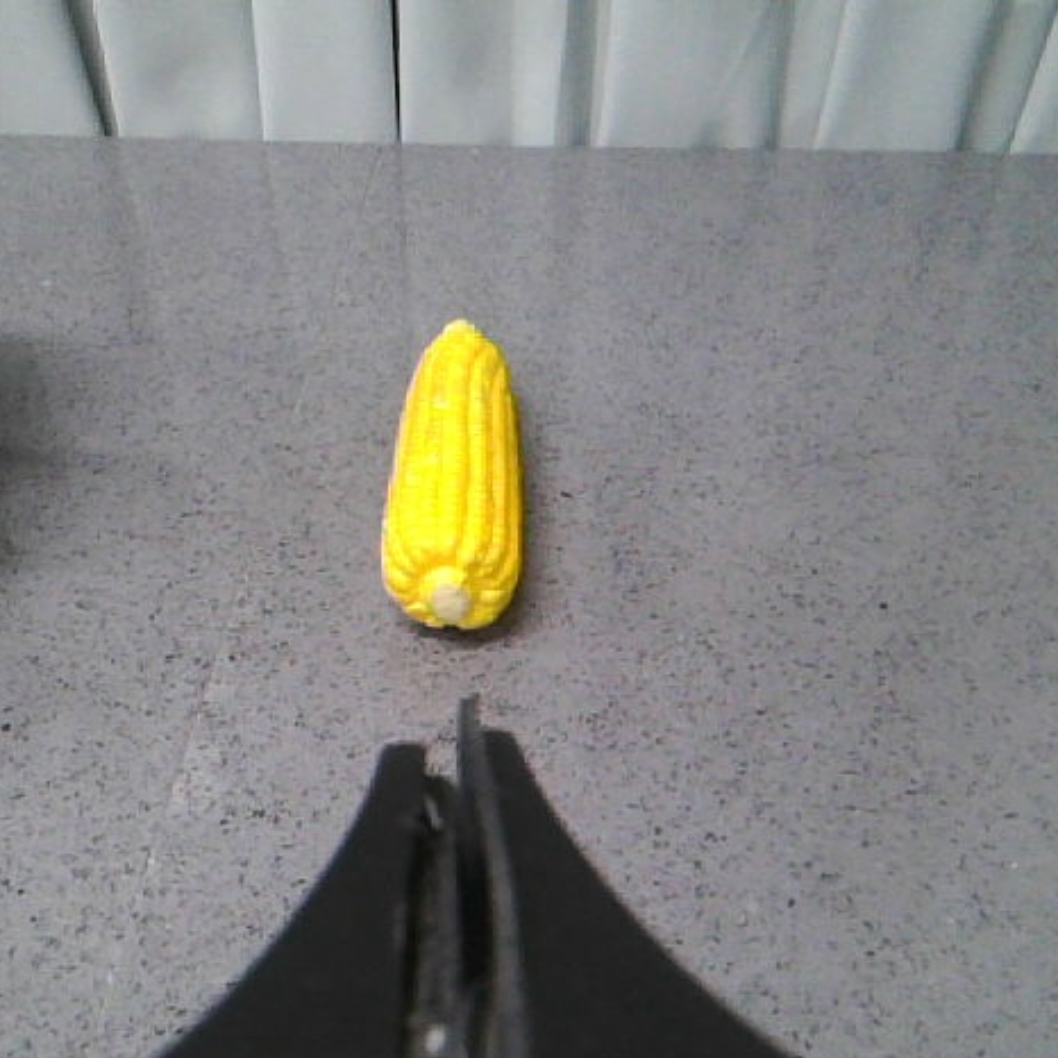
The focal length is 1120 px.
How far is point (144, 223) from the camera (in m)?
0.65
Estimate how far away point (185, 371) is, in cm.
53.3
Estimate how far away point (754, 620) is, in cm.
40.2
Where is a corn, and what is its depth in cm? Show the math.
Location: (455, 489)
Edge pixels: (391, 474), (521, 474)
Size in the image = 521 - 391 = 130 px
True size ≈ 4.9 cm
Distance from the camera = focal length · true size / size in the image = 1120 · 4.9 / 130 = 42.2 cm
